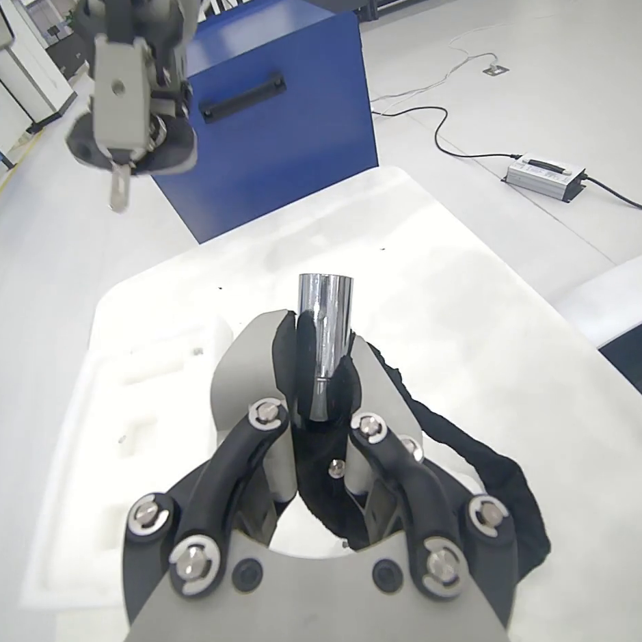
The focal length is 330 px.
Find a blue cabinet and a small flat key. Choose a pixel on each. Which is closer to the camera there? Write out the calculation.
Blue cabinet: at (274, 113), depth: about 53.4 cm
Small flat key: at (119, 191), depth: about 14.2 cm
Compare the depths: 14.2 < 53.4
Closer to the camera: small flat key
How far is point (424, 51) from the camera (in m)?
2.44
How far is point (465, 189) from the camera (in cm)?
144.9
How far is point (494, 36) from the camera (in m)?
2.30
